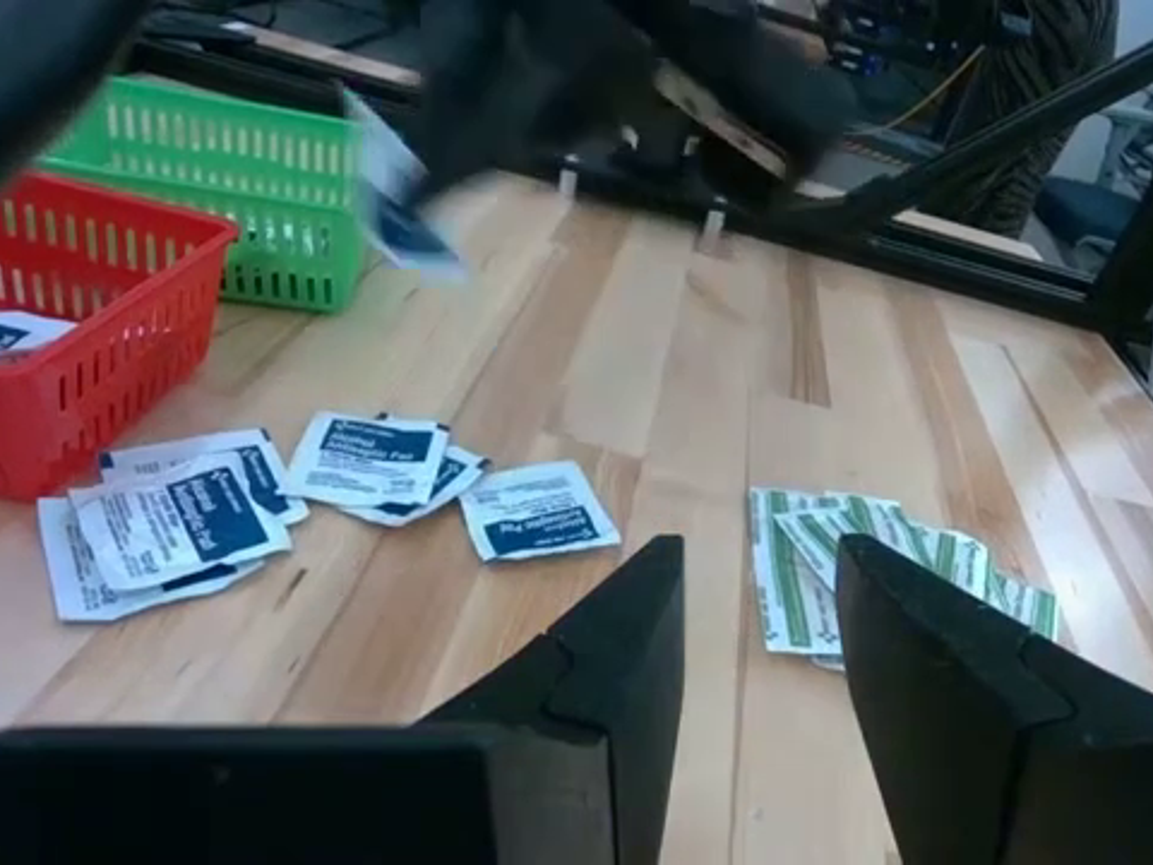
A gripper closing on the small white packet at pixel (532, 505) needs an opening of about 5 cm.
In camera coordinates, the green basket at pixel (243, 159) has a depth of 38 cm.
